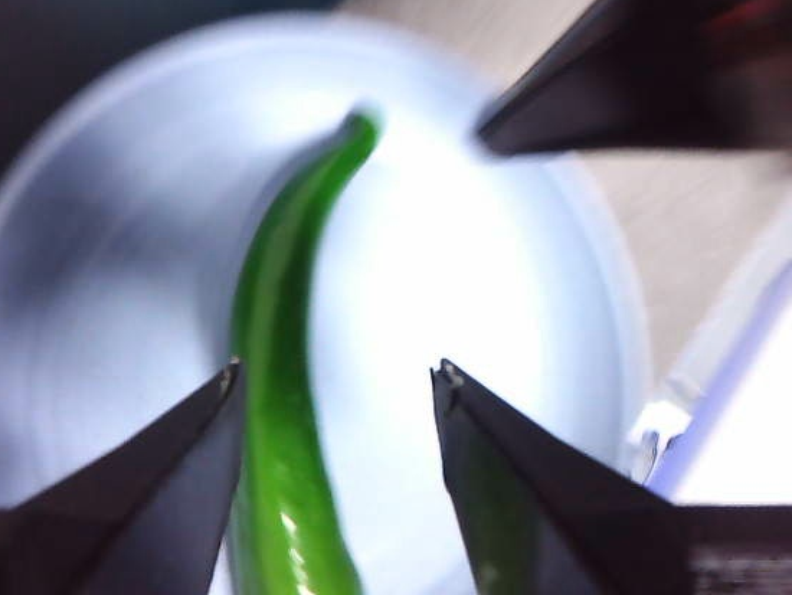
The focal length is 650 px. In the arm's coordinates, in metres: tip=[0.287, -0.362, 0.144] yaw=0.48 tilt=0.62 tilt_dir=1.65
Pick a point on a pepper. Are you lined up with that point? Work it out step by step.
Pepper: at (288, 543)
Going straight down, the gripper lands at: (272, 385)
Offset right in the image ≈ 0.005 m
Offset up in the image ≈ -0.047 m
Image right, in the arm's axes = (cos(yaw), sin(yaw)) = (cos(0.48), sin(0.48)) = (0.887, 0.462)
Image up, in the arm's axes = (-sin(yaw), cos(yaw)) = (-0.462, 0.887)
Move = offset right × image right + offset up × image up = 0.005 × (0.887, 0.462) + (-0.047) × (-0.462, 0.887) = (0.026, -0.039) m
Target = tip + move = (0.287, -0.362) + (0.026, -0.039) = (0.313, -0.401) m
Distance to move = √(0.026² + (-0.039)²) = 0.047 m
Lined up (within 0.02 m)? 0.047 ≥ 0.02, so no
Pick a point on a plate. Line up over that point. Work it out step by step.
Plate: at (470, 257)
Going straight down, the gripper lands at: (272, 385)
Offset right in the image ≈ 0.088 m
Offset up in the image ≈ 0.052 m
Image right, in the arm's axes = (cos(yaw), sin(yaw)) = (cos(0.48), sin(0.48)) = (0.887, 0.462)
Image up, in the arm's axes = (-sin(yaw), cos(yaw)) = (-0.462, 0.887)
Move = offset right × image right + offset up × image up = 0.088 × (0.887, 0.462) + 0.052 × (-0.462, 0.887) = (0.054, 0.087) m
Target = tip + move = (0.287, -0.362) + (0.054, 0.087) = (0.341, -0.275) m
Distance to move = √(0.054² + 0.087²) = 0.102 m
Lined up already (within 0.02 m)? 0.102 ≥ 0.02, so no
